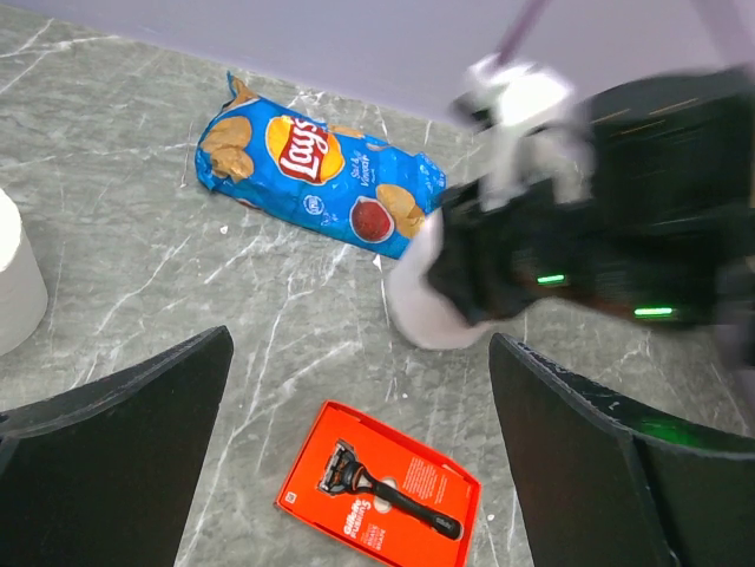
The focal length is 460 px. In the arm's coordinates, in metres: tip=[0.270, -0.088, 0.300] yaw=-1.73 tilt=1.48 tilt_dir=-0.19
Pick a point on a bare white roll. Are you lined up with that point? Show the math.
Bare white roll: pixel (21, 284)
Going straight down, the gripper lands at: (226, 491)
Error right in the picture: about -0.175 m
Error up in the picture: about 0.111 m
Picture right, in the arm's axes = (cos(yaw), sin(yaw)) = (cos(-1.73), sin(-1.73)) = (-0.159, -0.987)
Picture up, in the arm's axes = (-sin(yaw), cos(yaw)) = (0.987, -0.159)
Move = error right * picture right + error up * picture up = -0.175 * (-0.159, -0.987) + 0.111 * (0.987, -0.159) = (0.137, 0.155) m
Goal = tip + move = (0.270, -0.088) + (0.137, 0.155) = (0.407, 0.067) m
Length of the move = sqrt(0.137^2 + 0.155^2) = 0.207 m
Lined up (within 0.02 m)? 0.207 >= 0.02, so no
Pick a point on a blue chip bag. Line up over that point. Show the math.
Blue chip bag: pixel (332, 180)
Going straight down, the gripper lands at: (226, 491)
Error right in the picture: about 0.049 m
Error up in the picture: about 0.332 m
Picture right, in the arm's axes = (cos(yaw), sin(yaw)) = (cos(-1.73), sin(-1.73)) = (-0.159, -0.987)
Picture up, in the arm's axes = (-sin(yaw), cos(yaw)) = (0.987, -0.159)
Move = error right * picture right + error up * picture up = 0.049 * (-0.159, -0.987) + 0.332 * (0.987, -0.159) = (0.320, -0.101) m
Goal = tip + move = (0.270, -0.088) + (0.320, -0.101) = (0.590, -0.189) m
Length of the move = sqrt(0.320^2 + (-0.101)^2) = 0.336 m
Already lined up (within 0.02 m)? 0.336 >= 0.02, so no
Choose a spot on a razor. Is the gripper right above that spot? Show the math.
Razor: pixel (347, 477)
Going straight down, the gripper lands at: (226, 491)
Error right in the picture: about 0.096 m
Error up in the picture: about 0.018 m
Picture right, in the arm's axes = (cos(yaw), sin(yaw)) = (cos(-1.73), sin(-1.73)) = (-0.159, -0.987)
Picture up, in the arm's axes = (-sin(yaw), cos(yaw)) = (0.987, -0.159)
Move = error right * picture right + error up * picture up = 0.096 * (-0.159, -0.987) + 0.018 * (0.987, -0.159) = (0.003, -0.098) m
Goal = tip + move = (0.270, -0.088) + (0.003, -0.098) = (0.273, -0.186) m
Length of the move = sqrt(0.003^2 + (-0.098)^2) = 0.098 m
Lined up (within 0.02 m)? 0.098 >= 0.02, so no
